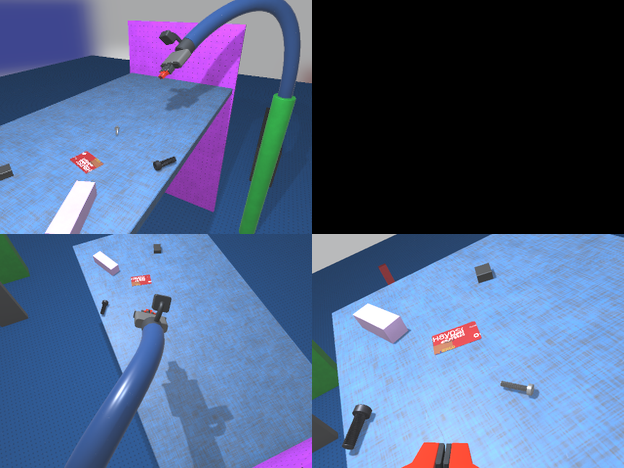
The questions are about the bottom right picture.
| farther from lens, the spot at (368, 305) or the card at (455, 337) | the spot at (368, 305) |
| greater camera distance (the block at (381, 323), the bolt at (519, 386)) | the block |
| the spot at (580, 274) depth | 18.7 inches |
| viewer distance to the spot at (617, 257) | 18.9 inches |
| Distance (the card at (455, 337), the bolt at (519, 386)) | 6.6 inches |
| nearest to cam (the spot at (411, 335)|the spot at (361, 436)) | the spot at (361, 436) |
